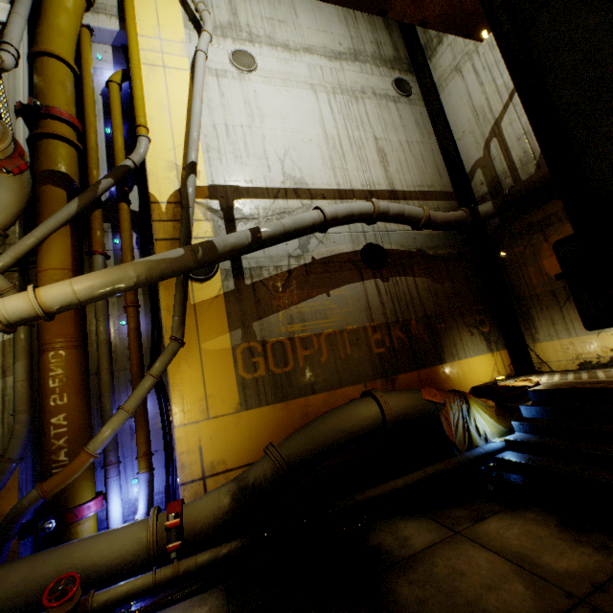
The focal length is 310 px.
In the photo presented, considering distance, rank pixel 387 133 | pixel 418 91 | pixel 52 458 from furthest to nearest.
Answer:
pixel 418 91
pixel 387 133
pixel 52 458

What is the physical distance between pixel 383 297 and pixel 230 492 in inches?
228

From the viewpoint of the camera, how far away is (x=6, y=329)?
4.72 metres

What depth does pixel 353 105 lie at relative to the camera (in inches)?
394

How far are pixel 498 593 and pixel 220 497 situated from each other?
3838mm

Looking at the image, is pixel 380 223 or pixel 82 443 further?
pixel 380 223

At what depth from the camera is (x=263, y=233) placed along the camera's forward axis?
21.0 feet

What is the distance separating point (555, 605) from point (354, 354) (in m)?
5.23

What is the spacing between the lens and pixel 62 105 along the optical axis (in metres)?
6.82

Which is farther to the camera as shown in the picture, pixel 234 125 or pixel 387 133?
pixel 387 133

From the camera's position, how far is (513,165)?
28.6 feet

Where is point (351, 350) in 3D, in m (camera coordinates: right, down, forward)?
(1.12, 1.09, 7.69)

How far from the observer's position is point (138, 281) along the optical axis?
5469 mm

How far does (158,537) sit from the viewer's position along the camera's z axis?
452 cm

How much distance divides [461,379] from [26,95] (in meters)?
12.5

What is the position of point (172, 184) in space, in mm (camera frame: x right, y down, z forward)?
(-3203, -2928, 7348)

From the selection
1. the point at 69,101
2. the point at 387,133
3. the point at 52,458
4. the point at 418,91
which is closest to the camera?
the point at 52,458

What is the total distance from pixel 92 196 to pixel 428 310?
8630mm

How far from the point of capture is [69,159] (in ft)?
21.7

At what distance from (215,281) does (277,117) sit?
5370mm

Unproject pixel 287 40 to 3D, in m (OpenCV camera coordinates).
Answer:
(-0.60, -8.53, 9.84)

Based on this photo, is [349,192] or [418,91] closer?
[349,192]

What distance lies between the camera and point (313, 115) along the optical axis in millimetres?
9352
